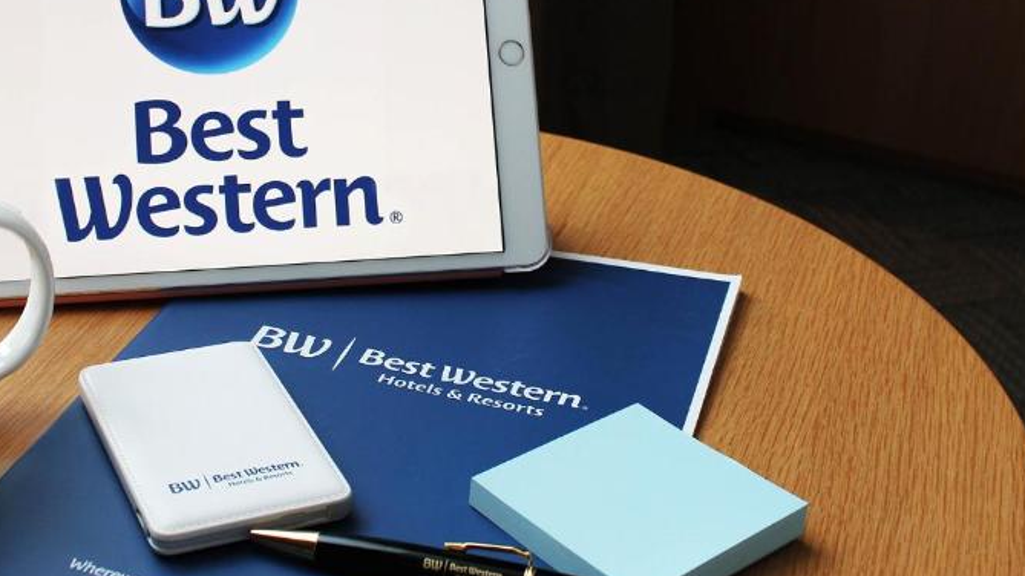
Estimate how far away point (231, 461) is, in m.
0.604
